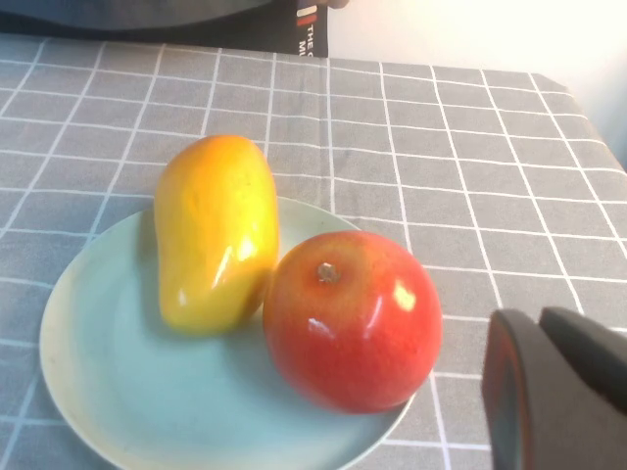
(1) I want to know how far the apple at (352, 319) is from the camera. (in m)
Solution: The camera is separated from the apple at (352, 319) by 0.239 metres.
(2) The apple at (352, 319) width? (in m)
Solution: To grasp the apple at (352, 319), the gripper must open about 0.079 metres.
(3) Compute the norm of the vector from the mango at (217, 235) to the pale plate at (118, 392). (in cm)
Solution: Going straight from the mango at (217, 235) to the pale plate at (118, 392) covers 8.5 centimetres.
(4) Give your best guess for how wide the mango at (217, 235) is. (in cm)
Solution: A grasp on the mango at (217, 235) requires a jaw opening of about 6.3 centimetres.
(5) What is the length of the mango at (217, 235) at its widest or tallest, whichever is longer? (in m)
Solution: In the real world, the longest dimension of the mango at (217, 235) is about 0.106 metres.
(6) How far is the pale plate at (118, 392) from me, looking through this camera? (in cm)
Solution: The estimated depth of the pale plate at (118, 392) from the camera is 27.5 centimetres.
